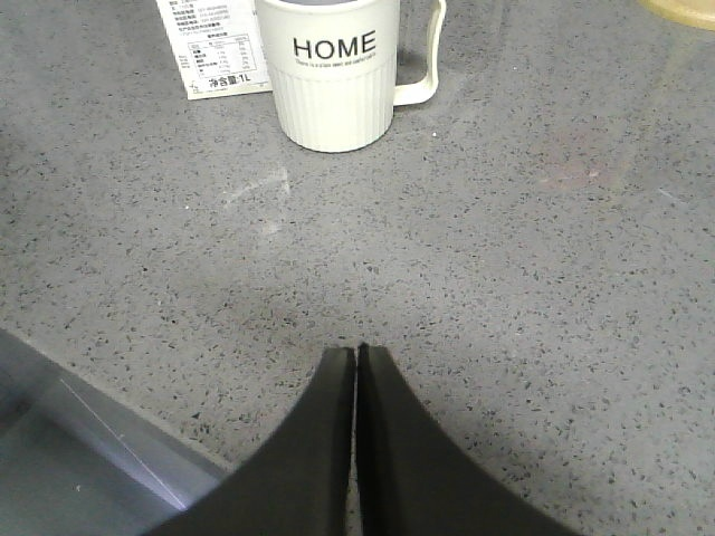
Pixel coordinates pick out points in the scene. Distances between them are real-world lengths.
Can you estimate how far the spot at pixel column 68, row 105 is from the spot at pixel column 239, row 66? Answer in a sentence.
The spot at pixel column 239, row 66 and the spot at pixel column 68, row 105 sit about 12.0 cm from each other.

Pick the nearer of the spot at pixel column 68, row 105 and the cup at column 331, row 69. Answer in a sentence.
Out of the spot at pixel column 68, row 105 and the cup at column 331, row 69, closest to the camera is the cup at column 331, row 69.

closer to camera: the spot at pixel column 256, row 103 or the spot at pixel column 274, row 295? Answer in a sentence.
Of the spot at pixel column 274, row 295 and the spot at pixel column 256, row 103, the one nearer the lens is the spot at pixel column 274, row 295.

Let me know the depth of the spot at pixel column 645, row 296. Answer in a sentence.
The estimated depth of the spot at pixel column 645, row 296 from the camera is 26.8 cm.

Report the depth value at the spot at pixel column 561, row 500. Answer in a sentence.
From the lens, the spot at pixel column 561, row 500 is about 20.9 cm away.

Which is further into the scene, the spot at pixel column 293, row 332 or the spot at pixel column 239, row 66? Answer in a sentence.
For the spot at pixel column 293, row 332 versus the spot at pixel column 239, row 66, the deeper object is the spot at pixel column 239, row 66.

